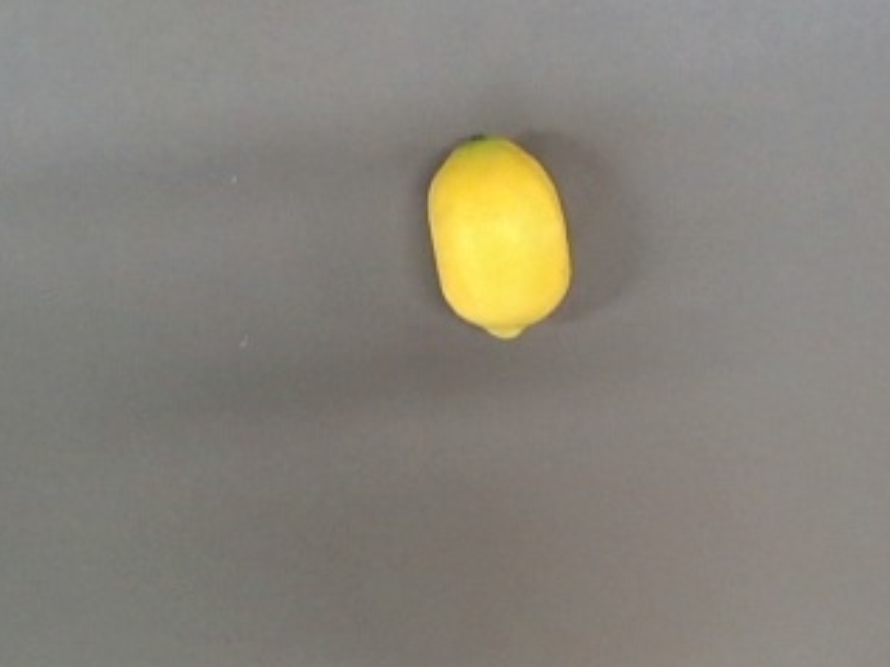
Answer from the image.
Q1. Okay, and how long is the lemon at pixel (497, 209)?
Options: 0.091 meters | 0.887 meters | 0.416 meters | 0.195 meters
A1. 0.091 meters

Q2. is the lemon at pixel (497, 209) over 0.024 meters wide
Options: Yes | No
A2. Yes

